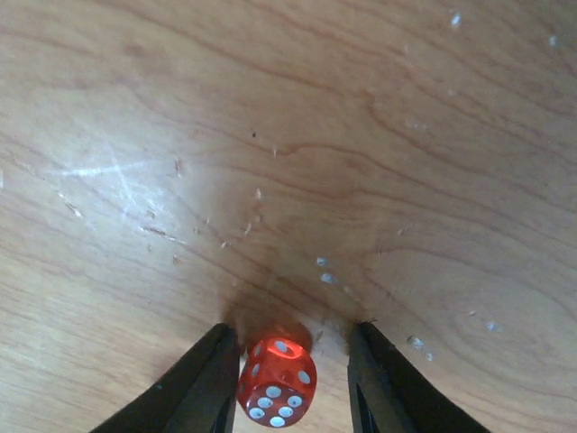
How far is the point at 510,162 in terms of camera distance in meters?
0.08

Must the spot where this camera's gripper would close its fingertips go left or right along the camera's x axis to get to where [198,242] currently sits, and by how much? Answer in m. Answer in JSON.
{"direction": "left", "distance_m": 0.023}

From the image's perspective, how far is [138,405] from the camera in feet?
0.18

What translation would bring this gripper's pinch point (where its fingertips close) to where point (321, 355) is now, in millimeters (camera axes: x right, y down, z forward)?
(8, 6, 4)

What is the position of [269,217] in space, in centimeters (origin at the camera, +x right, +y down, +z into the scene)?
(-0.5, 0.0, 8.3)

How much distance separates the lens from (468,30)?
0.221ft

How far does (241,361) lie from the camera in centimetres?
10.1

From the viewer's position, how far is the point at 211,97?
0.07 m

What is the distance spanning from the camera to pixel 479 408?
0.347 ft

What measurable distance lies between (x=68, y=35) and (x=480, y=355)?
4.98 inches

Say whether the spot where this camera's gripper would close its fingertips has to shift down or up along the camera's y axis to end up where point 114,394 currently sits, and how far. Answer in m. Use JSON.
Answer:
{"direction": "down", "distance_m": 0.021}

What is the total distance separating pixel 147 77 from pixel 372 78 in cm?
4.6

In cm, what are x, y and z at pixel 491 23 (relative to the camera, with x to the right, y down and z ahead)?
(3.9, -3.7, 6.7)

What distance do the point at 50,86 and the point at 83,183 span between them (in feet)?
0.07

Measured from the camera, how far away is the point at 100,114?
0.07m

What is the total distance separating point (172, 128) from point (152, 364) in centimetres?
6.9

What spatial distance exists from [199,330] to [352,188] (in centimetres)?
5.7

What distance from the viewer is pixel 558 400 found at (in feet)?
0.34

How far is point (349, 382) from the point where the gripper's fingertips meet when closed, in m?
0.02

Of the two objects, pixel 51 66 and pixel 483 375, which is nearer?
pixel 51 66

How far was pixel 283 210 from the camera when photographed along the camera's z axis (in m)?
0.08

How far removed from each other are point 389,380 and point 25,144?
9.0 centimetres

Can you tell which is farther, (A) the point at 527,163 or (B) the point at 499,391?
(B) the point at 499,391

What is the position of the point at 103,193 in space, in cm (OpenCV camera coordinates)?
(-4.3, -0.5, 8.2)
